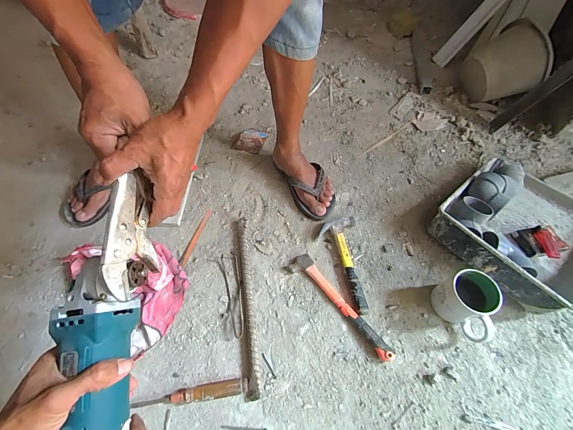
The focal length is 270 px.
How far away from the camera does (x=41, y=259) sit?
59.5cm

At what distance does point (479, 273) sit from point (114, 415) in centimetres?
58.3

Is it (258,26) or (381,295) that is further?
(381,295)

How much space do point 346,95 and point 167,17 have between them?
95.4 centimetres

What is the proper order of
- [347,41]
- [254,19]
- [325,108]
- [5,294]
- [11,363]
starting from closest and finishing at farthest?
1. [254,19]
2. [11,363]
3. [5,294]
4. [325,108]
5. [347,41]

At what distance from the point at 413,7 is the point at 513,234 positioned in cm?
110.9

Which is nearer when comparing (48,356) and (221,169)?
(48,356)

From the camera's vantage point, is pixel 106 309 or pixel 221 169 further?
pixel 221 169

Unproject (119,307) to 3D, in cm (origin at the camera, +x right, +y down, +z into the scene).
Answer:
(-18.1, 10.0, 29.0)

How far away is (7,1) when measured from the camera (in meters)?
1.450

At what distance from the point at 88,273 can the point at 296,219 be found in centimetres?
45.1

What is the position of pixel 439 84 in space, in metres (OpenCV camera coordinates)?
(0.589, -0.502, 1.028)

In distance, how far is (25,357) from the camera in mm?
488

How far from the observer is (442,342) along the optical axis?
0.516m

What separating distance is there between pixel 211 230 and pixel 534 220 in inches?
30.50

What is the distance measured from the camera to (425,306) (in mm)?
555

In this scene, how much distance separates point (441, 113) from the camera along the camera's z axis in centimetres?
90.1

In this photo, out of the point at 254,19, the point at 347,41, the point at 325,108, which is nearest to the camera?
the point at 254,19

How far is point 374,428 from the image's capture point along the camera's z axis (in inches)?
17.83

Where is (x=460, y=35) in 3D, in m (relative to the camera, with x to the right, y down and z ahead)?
(0.666, -0.686, 1.020)

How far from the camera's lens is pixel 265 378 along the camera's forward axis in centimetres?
48.7

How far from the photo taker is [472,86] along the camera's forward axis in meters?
0.938

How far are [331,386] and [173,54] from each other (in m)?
1.255
